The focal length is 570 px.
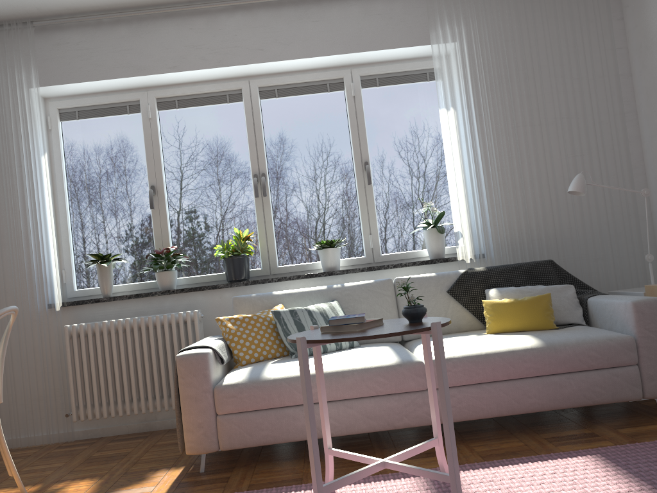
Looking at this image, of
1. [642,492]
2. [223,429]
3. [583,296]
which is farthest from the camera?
[583,296]

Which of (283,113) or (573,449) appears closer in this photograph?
(573,449)

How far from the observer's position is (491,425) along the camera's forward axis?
3.05m

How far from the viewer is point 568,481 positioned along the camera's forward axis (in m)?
2.15

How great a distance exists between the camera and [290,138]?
13.9ft

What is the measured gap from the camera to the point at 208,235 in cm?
419

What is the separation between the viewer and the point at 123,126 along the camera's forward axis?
423 centimetres

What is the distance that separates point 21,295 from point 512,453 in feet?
10.5

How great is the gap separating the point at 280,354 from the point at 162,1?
2557 millimetres

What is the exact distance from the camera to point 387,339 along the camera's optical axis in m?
3.51

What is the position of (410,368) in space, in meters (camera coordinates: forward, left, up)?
(2.78, -0.40, -0.55)

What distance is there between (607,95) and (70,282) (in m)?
4.03

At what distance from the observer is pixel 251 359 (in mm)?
3149

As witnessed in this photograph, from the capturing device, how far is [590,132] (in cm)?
395

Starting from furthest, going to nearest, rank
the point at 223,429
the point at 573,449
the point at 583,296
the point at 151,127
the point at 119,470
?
1. the point at 151,127
2. the point at 583,296
3. the point at 119,470
4. the point at 223,429
5. the point at 573,449

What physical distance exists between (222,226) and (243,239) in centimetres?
29

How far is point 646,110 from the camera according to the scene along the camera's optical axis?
12.8 ft

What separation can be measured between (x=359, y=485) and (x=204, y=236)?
2.38 meters

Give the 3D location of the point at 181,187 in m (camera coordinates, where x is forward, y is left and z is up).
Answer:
(4.21, 1.09, 0.51)

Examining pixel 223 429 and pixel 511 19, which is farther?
pixel 511 19

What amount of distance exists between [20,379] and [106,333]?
720 mm

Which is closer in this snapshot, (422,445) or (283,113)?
(422,445)

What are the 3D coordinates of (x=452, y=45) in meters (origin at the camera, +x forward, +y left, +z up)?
(3.96, -0.86, 1.47)
